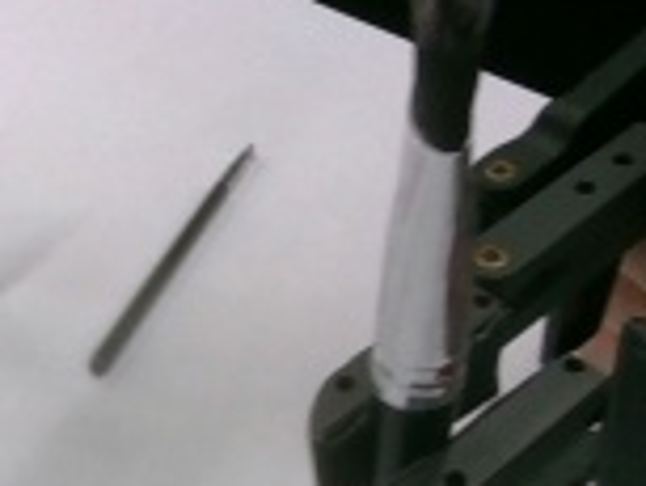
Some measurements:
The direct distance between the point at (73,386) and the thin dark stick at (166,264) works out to 7 cm.
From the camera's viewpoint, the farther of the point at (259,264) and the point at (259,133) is the point at (259,133).
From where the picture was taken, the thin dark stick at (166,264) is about 32 cm away.
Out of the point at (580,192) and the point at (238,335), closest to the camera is the point at (580,192).
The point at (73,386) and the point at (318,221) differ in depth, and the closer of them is the point at (73,386).
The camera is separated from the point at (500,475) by 13 cm.
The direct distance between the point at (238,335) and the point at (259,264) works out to 4 cm.
